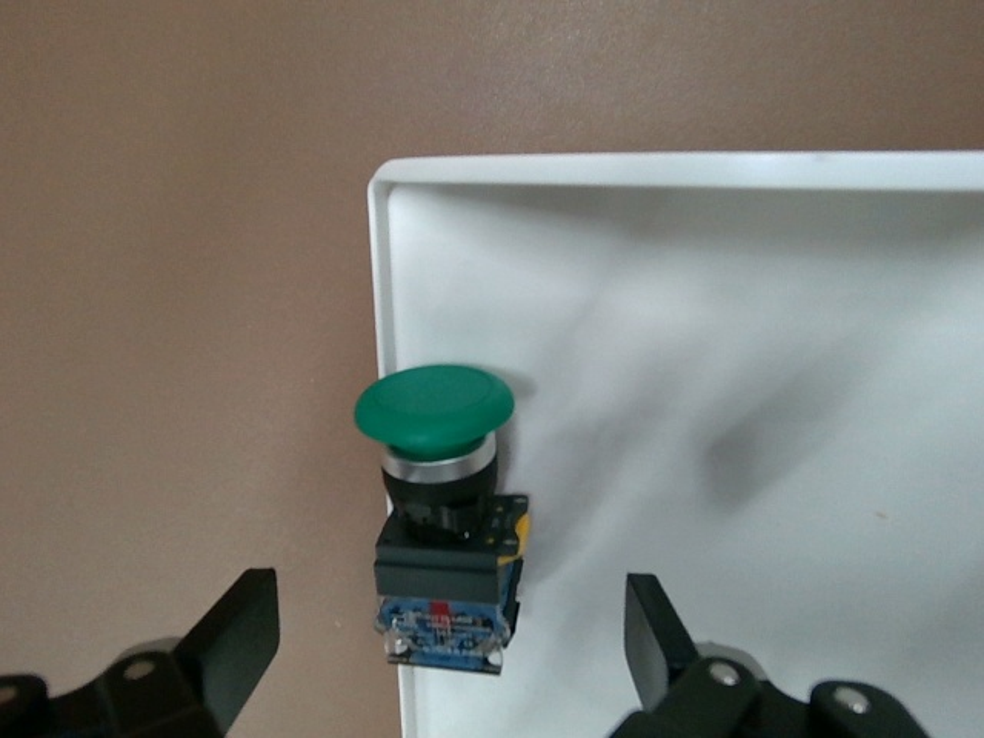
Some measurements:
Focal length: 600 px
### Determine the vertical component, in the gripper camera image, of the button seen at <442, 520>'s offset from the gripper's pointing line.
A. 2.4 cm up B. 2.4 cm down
A.

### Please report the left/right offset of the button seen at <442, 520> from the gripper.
0.3 cm to the left.

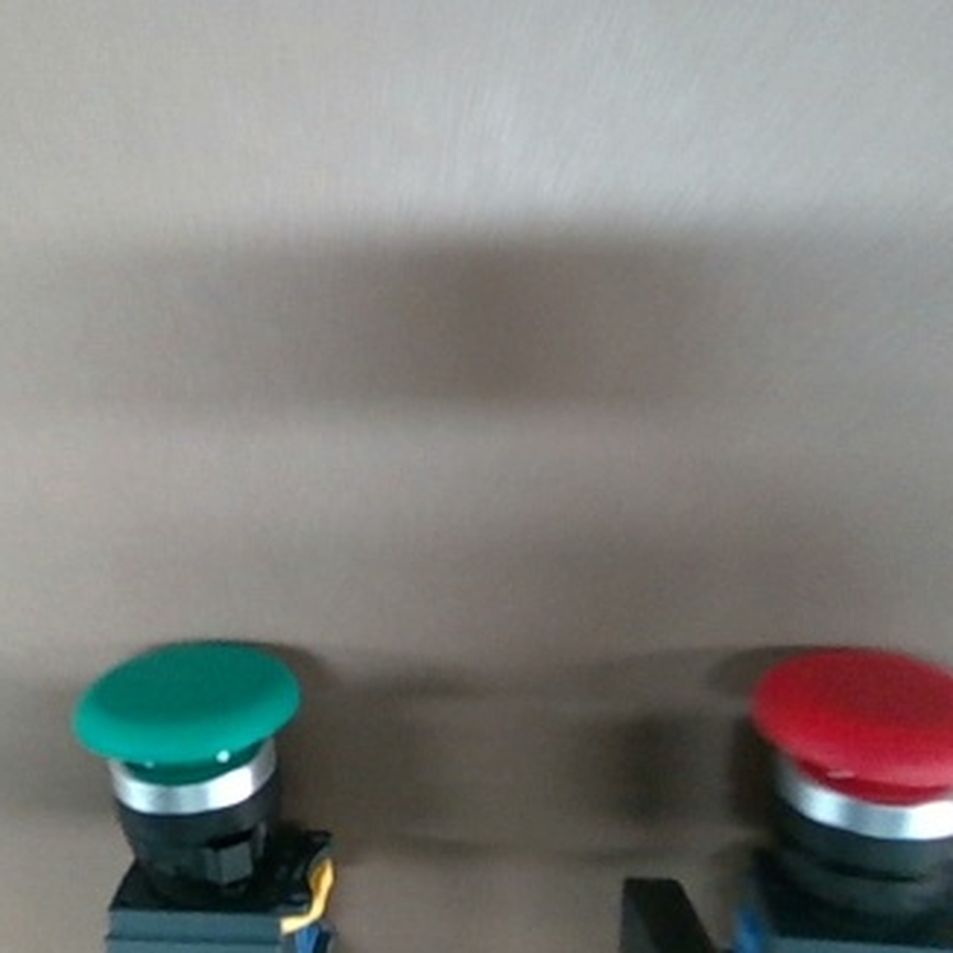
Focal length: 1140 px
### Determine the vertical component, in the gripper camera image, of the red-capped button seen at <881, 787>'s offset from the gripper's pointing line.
1.3 cm up.

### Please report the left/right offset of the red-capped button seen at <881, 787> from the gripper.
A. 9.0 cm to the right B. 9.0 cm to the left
A.

